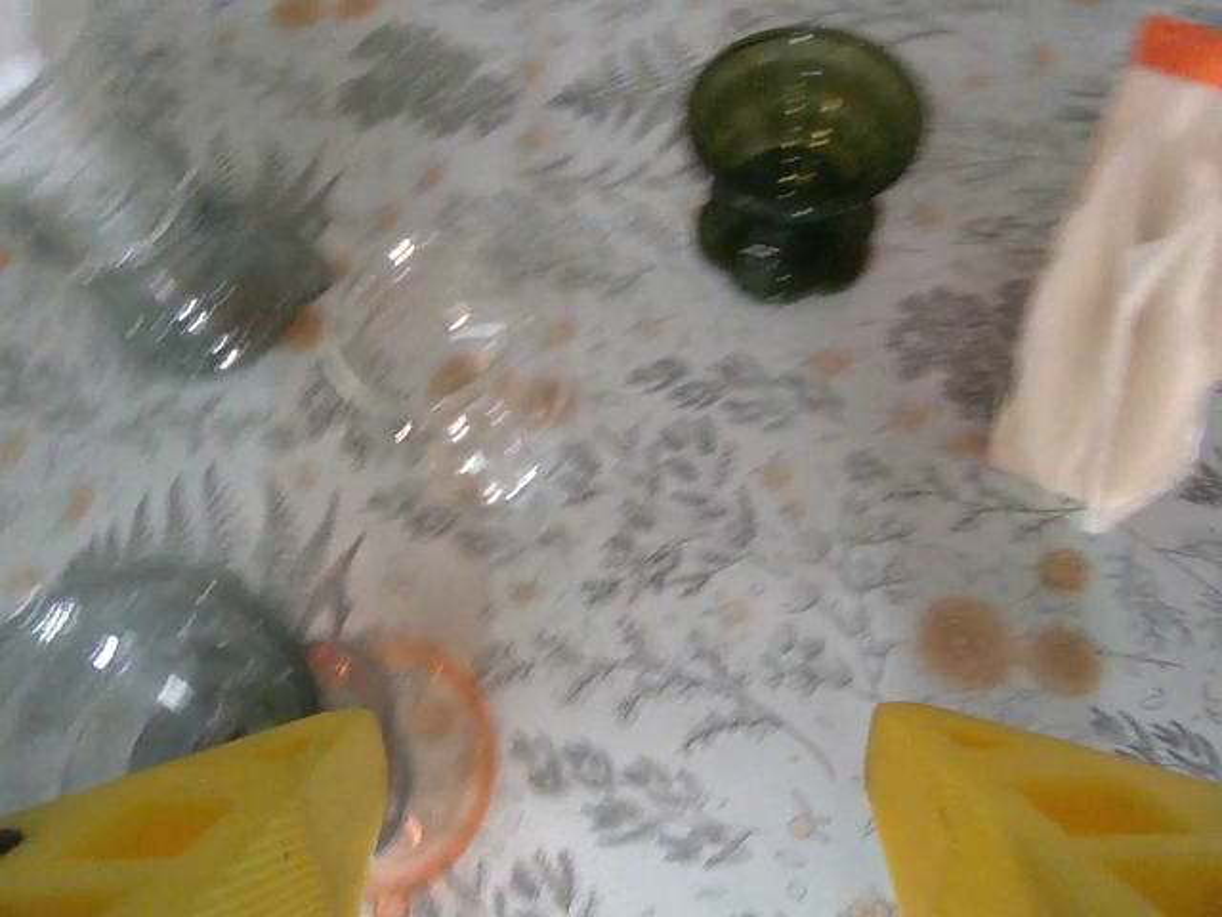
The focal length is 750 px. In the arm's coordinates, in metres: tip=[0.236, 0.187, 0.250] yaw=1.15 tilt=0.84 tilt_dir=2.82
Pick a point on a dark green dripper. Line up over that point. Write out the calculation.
Dark green dripper: pixel (802, 142)
Going straight down, the gripper lands at: (688, 761)
Offset right in the image ≈ 0.073 m
Offset up in the image ≈ 0.274 m
Image right, in the arm's axes = (cos(yaw), sin(yaw)) = (cos(1.15), sin(1.15)) = (0.408, 0.913)
Image up, in the arm's axes = (-sin(yaw), cos(yaw)) = (-0.913, 0.408)
Move = offset right × image right + offset up × image up = 0.073 × (0.408, 0.913) + 0.274 × (-0.913, 0.408) = (-0.220, 0.178) m
Target = tip + move = (0.236, 0.187) + (-0.220, 0.178) = (0.016, 0.365) m
Length of the move = √((-0.220)² + 0.178²) = 0.283 m
Lined up before the move (within 0.02 m)? 0.283 ≥ 0.02, so no
